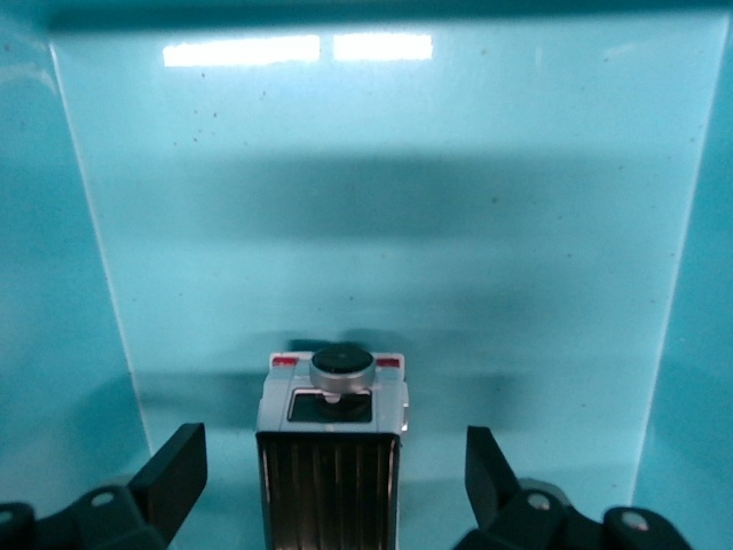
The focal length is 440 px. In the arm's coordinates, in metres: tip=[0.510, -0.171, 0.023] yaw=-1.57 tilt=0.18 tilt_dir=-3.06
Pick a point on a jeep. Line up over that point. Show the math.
Jeep: pixel (331, 458)
Going straight down, the gripper lands at: (340, 438)
Error right in the picture: about -0.001 m
Error up in the picture: about 0.011 m (measured in the arm's xy plane; from this camera angle, the point appears below the landing spot)
Picture right, in the arm's axes = (cos(yaw), sin(yaw)) = (cos(-1.57), sin(-1.57)) = (0.001, -1.000)
Picture up, in the arm's axes = (-sin(yaw), cos(yaw)) = (1.000, 0.001)
Move = error right * picture right + error up * picture up = -0.001 * (0.001, -1.000) + 0.011 * (1.000, 0.001) = (0.011, 0.001) m
Target = tip + move = (0.510, -0.171) + (0.011, 0.001) = (0.521, -0.170) m
Length of the move = sqrt(0.011^2 + 0.001^2) = 0.011 m
Lined up before the move (within 0.02 m)? 0.011 < 0.02, so yes
